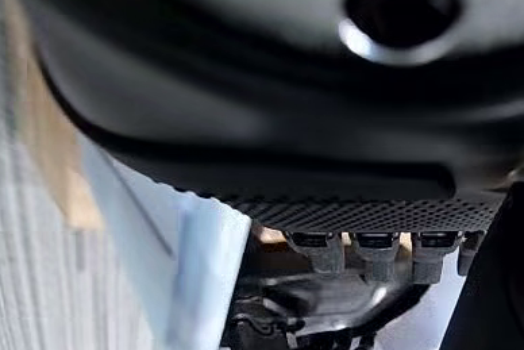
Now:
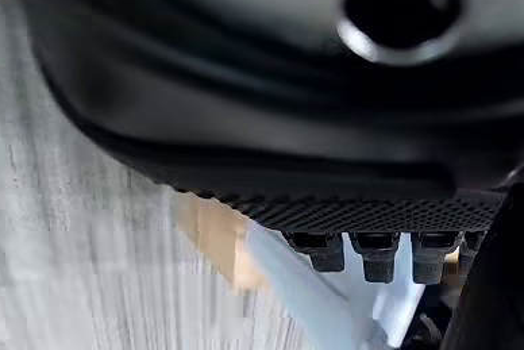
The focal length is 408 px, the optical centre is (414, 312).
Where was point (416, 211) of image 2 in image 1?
on the gripper
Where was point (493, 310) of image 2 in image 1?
on the gripper
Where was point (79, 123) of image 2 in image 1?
on the gripper
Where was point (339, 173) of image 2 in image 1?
on the gripper
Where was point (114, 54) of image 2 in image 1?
on the gripper
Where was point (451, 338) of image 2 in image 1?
on the gripper
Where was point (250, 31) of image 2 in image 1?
on the gripper
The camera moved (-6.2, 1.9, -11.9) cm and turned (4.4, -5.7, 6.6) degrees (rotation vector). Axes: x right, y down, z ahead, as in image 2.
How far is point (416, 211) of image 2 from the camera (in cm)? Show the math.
Match in image 1: it moves with the camera, so can't triangulate
Depth by eye ≈ 9.1 cm
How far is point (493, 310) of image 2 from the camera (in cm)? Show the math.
Match in image 1: it moves with the camera, so can't triangulate
Depth by eye ≈ 6.1 cm
